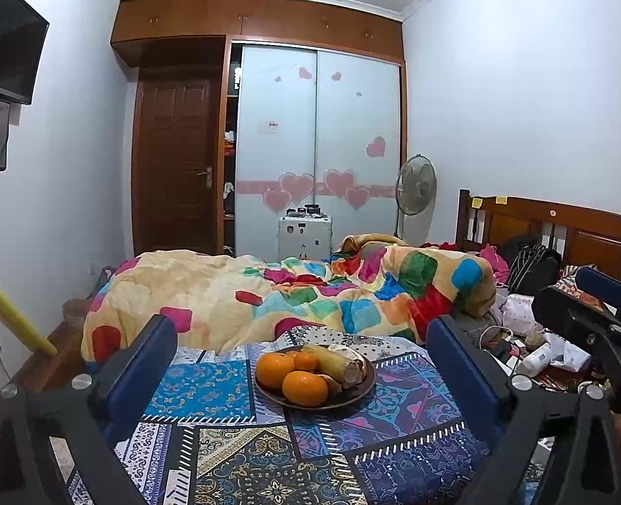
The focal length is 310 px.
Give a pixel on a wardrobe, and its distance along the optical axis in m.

[317, 160], 2.32 metres

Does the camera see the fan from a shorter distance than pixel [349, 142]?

Yes

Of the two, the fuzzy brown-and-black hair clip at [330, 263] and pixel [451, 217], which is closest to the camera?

Not in frame

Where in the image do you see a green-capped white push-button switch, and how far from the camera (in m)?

Not in view

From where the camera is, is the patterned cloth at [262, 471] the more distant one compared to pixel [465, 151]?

No

